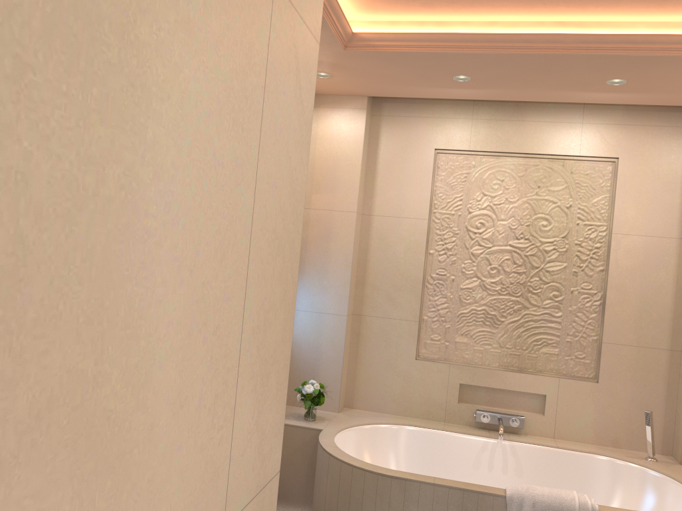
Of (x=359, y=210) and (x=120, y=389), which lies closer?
(x=120, y=389)

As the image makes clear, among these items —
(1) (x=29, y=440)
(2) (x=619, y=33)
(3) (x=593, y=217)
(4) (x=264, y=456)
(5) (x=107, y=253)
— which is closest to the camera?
(1) (x=29, y=440)

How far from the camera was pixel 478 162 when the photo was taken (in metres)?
3.65

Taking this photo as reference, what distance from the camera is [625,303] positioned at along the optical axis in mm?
3427

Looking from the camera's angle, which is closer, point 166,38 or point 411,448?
point 166,38

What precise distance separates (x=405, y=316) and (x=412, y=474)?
3.90ft

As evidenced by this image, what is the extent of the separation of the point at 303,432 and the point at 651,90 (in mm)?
2587

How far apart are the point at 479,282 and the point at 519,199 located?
563mm

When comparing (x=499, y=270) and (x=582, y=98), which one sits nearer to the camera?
(x=582, y=98)

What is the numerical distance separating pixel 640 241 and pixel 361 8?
2.07m

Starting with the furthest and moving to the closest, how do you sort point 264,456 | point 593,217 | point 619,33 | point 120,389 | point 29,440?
point 593,217 → point 619,33 → point 264,456 → point 120,389 → point 29,440

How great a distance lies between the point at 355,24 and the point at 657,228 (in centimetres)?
207

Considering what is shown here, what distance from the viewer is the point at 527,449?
11.1 feet

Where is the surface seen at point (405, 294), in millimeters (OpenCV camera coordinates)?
(407, 244, 3704)

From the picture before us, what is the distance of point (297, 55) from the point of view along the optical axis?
2.56 feet

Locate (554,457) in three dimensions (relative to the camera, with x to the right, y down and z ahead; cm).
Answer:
(120, 114, 333)

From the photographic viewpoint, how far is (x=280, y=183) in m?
0.76

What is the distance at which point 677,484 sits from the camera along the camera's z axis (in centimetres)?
295

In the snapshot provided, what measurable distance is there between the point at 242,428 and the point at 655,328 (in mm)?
3311

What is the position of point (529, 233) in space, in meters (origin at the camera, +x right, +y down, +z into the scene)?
(1.14, -0.13, 3.58)

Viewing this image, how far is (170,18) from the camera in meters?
0.47

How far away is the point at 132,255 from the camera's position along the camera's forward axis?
45 cm

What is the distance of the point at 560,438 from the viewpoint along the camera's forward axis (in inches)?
137
